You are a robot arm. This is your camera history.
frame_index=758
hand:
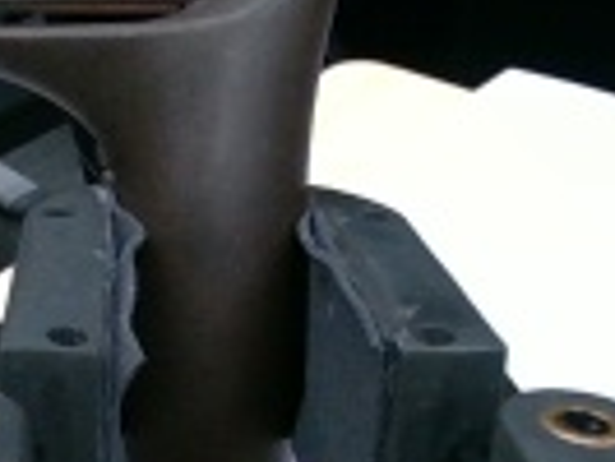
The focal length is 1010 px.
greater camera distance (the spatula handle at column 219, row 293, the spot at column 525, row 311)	The spot at column 525, row 311.
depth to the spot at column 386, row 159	493 mm.
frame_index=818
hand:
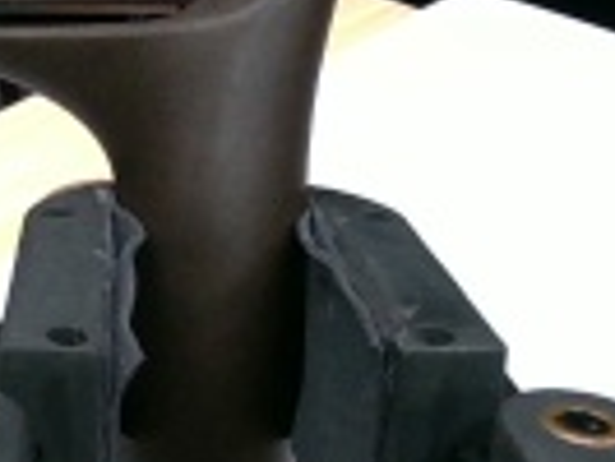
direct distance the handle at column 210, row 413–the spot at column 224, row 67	34 mm.
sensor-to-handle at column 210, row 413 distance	100 mm.
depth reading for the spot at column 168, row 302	99 mm.
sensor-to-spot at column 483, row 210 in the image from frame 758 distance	459 mm.
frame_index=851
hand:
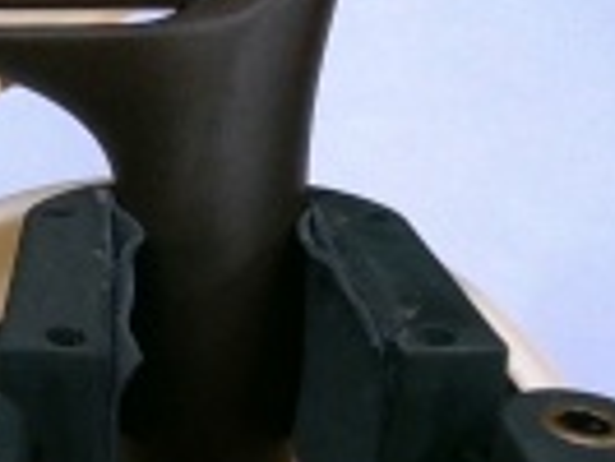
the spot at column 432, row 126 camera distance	325 mm.
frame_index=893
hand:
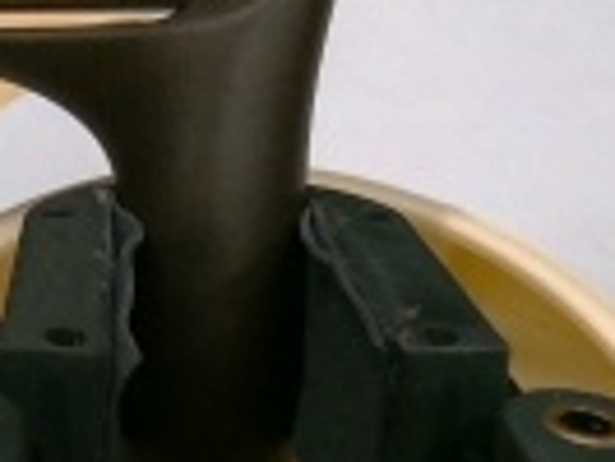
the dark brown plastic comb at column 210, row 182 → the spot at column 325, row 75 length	222 mm.
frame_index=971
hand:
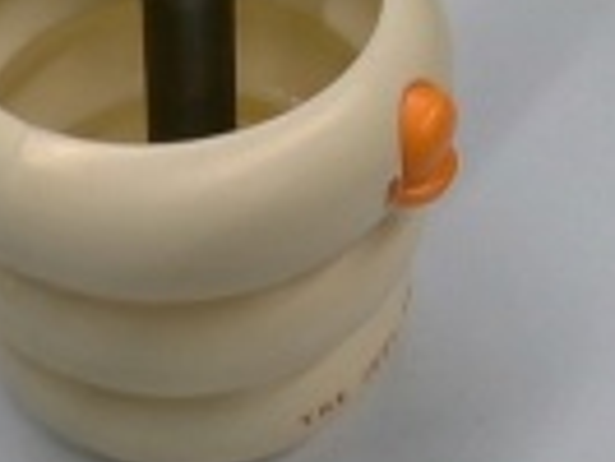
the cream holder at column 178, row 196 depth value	158 mm.
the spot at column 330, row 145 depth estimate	163 mm.
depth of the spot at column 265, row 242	166 mm.
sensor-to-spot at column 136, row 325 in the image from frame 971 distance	179 mm.
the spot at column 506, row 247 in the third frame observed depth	288 mm.
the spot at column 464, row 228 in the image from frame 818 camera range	363 mm.
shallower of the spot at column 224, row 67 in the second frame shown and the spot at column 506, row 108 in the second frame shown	The spot at column 224, row 67 in the second frame shown.
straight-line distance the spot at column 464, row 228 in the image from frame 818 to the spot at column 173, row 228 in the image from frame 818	273 mm.
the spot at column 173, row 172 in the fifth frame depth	157 mm.
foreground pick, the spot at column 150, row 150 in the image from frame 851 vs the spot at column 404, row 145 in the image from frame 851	The spot at column 150, row 150 in the image from frame 851.
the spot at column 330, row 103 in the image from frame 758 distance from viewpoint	570 mm.
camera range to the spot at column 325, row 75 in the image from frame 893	315 mm.
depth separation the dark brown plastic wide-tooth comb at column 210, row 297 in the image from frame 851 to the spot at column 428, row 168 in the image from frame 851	210 mm.
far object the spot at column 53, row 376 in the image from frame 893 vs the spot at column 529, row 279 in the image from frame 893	The spot at column 529, row 279 in the image from frame 893.
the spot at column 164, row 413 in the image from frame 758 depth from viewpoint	100 mm.
